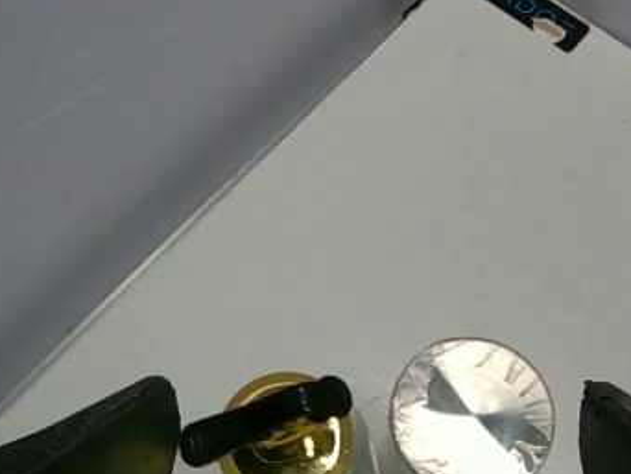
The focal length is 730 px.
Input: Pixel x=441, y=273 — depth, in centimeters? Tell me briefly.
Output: The range from the camera to pixel x=441, y=273 is 47.9 centimeters.
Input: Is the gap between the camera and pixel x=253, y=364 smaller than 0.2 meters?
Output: no
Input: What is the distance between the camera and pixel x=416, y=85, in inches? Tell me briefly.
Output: Measured from the camera, pixel x=416, y=85 is 21.5 inches away.
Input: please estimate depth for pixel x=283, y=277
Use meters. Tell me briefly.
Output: The z-distance from the camera to pixel x=283, y=277 is 0.482 meters.
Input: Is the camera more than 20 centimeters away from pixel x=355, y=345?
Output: yes
